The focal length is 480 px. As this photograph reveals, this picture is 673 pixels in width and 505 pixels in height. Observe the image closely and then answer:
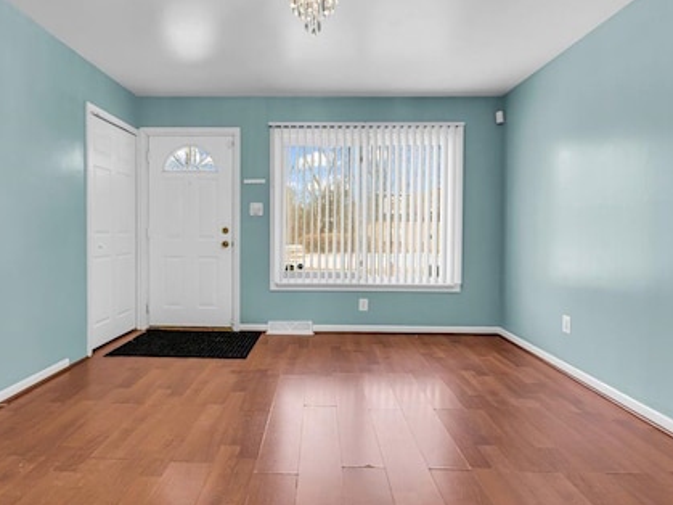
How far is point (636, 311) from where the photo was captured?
2.91 m

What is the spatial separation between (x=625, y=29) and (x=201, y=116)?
372 cm

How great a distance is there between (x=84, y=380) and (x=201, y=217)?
211cm

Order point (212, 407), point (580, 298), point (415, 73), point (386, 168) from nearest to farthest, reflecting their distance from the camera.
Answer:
1. point (212, 407)
2. point (580, 298)
3. point (415, 73)
4. point (386, 168)

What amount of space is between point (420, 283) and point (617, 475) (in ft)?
9.70

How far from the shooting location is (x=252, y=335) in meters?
4.76

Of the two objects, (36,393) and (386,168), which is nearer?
(36,393)

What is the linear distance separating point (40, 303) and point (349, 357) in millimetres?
2370

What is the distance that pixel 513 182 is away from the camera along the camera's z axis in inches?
188

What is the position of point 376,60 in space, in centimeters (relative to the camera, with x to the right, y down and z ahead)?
(32, -157, 384)

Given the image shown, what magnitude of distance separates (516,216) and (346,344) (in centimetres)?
207

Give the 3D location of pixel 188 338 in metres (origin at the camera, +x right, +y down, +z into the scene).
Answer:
(-1.43, 0.83, 4.55)

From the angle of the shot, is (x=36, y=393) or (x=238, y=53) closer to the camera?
(x=36, y=393)

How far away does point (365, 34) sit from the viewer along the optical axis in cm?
334

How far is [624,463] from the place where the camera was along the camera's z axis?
226 centimetres

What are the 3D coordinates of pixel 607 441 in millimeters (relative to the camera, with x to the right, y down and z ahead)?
(1367, 951, 2505)

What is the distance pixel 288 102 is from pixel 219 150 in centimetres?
88

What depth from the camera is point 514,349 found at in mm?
4437

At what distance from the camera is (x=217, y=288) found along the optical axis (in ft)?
16.3

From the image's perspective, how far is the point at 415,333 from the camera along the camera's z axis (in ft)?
16.5

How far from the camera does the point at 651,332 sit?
2.78 meters

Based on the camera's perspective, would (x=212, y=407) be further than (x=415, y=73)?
No

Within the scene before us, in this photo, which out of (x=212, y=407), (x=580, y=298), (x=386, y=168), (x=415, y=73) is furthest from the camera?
(x=386, y=168)
